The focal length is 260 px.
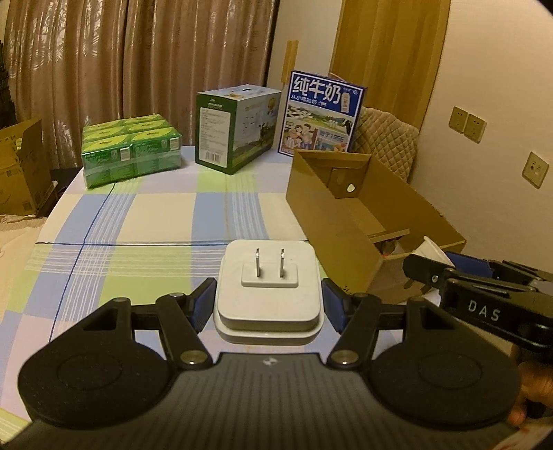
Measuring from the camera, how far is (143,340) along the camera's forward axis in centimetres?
28.5

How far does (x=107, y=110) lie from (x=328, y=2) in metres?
1.397

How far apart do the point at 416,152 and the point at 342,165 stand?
65.9 centimetres

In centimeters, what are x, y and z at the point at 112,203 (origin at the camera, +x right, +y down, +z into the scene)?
(-35.6, -3.9, 50.5)

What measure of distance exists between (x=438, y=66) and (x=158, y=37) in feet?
4.738

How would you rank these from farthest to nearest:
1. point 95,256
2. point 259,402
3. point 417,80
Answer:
point 417,80 → point 95,256 → point 259,402

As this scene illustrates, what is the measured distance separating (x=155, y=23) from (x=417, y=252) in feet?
5.271

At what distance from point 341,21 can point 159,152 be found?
2.261 feet

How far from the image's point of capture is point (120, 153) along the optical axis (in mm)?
531

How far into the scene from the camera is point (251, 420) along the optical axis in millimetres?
40

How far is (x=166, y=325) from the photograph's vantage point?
0.075 metres

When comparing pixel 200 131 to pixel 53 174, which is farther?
pixel 53 174

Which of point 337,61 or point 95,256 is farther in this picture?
point 337,61

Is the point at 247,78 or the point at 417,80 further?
the point at 247,78

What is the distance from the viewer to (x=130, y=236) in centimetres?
43.8

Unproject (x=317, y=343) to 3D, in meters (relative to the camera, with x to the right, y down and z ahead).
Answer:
(0.065, 0.170, 0.325)

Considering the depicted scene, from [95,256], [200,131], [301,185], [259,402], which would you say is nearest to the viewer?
[259,402]

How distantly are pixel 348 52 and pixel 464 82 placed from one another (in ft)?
1.613

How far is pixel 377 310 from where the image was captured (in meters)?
0.086

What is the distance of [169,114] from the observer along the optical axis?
4.697ft

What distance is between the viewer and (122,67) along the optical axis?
1.141 metres

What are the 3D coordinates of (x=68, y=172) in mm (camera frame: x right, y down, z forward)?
(-1353, -325, 1322)

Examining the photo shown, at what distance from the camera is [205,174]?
25.79 inches
